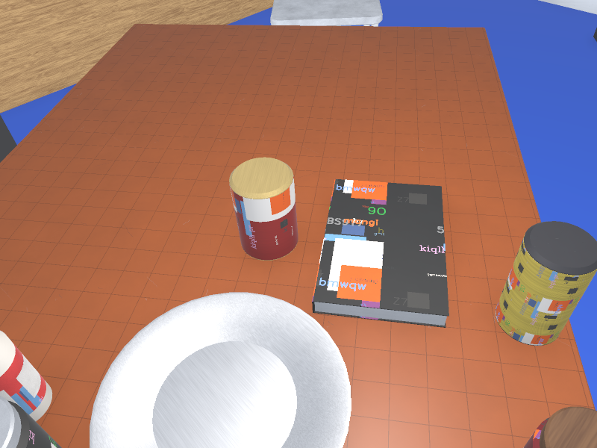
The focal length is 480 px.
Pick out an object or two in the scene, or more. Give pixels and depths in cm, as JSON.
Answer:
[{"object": "can", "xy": [265, 207], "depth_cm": 53.6}, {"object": "book", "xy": [383, 254], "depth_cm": 57.1}]

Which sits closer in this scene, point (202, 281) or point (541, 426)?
point (541, 426)

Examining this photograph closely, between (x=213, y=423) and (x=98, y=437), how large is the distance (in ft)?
0.336

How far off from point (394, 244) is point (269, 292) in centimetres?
16.1

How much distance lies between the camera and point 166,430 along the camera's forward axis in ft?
1.482

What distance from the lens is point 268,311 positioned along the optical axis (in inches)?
20.73

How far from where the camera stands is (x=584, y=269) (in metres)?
0.415

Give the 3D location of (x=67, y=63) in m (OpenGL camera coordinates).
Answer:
(-1.195, 0.828, -2.494)

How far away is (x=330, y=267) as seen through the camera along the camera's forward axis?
560 mm

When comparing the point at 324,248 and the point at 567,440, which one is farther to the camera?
the point at 324,248

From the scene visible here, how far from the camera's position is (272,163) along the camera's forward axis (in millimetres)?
563

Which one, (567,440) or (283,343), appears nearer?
(567,440)

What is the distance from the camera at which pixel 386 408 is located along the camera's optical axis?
46.0 cm

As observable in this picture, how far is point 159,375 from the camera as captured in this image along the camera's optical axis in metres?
0.490

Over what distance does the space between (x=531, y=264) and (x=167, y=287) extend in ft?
1.304

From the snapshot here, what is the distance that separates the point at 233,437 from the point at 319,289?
0.177 metres

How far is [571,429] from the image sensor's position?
327mm

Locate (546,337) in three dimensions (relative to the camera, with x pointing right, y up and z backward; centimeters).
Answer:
(24.9, -11.3, -48.3)
